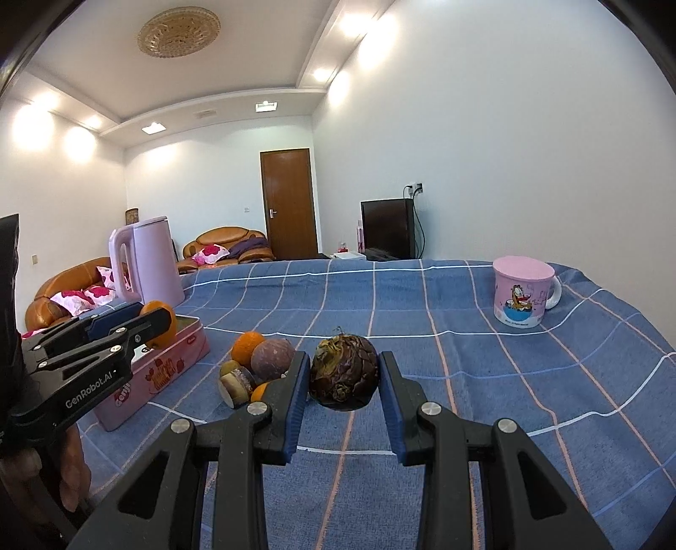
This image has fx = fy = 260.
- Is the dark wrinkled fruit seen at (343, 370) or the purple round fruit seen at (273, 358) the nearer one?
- The dark wrinkled fruit.
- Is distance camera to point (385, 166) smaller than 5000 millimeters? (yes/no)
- Yes.
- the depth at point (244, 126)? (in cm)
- I'd say 363.5 centimeters.
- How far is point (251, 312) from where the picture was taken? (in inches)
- Approximately 17.6 inches.
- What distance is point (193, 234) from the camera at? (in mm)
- Approximately 3801 millimeters.
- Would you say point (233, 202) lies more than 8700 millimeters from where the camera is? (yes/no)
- No.
